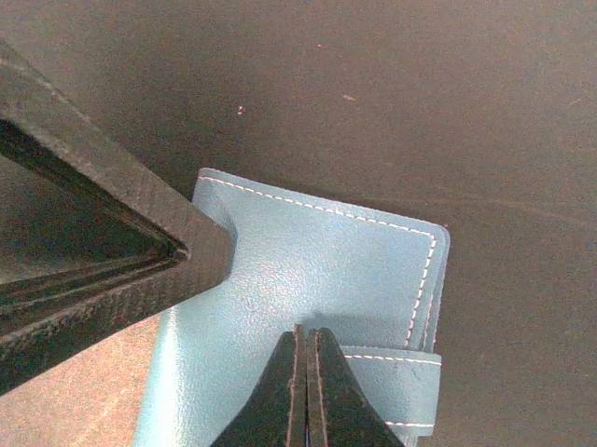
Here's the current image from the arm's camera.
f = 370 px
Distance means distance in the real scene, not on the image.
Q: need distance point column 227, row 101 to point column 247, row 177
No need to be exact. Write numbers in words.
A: Twenty-six millimetres.
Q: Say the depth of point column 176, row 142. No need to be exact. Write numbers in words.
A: One hundred eighteen millimetres.
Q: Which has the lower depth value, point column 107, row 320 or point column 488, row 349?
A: Point column 107, row 320.
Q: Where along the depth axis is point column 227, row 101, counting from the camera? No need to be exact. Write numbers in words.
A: One hundred twenty millimetres.
